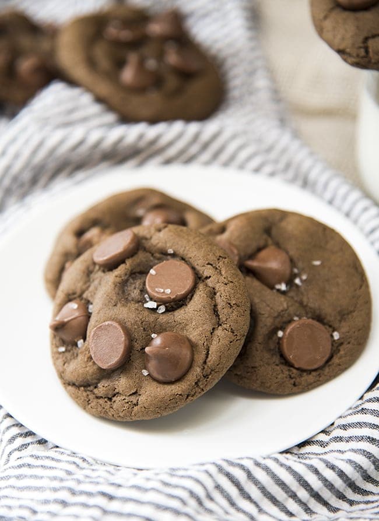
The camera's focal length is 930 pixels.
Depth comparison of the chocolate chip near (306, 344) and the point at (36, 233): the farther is the point at (36, 233).
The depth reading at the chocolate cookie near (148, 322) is 0.307 meters.
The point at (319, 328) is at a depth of 0.316 meters.
